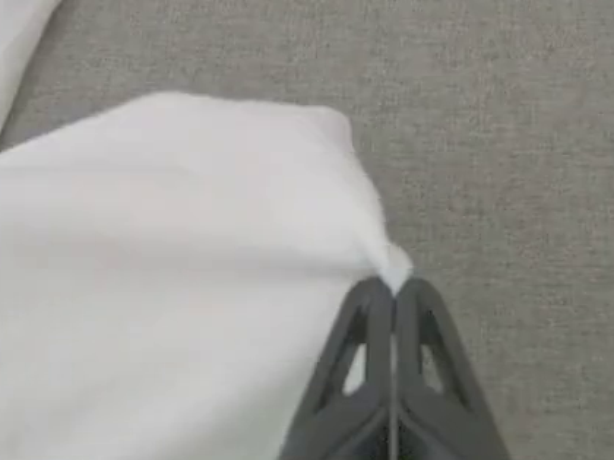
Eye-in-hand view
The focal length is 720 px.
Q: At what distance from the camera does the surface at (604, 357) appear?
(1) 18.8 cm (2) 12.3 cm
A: 1
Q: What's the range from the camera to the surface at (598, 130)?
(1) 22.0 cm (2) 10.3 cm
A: 1
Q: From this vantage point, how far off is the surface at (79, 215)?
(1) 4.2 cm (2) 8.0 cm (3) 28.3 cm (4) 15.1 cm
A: 4
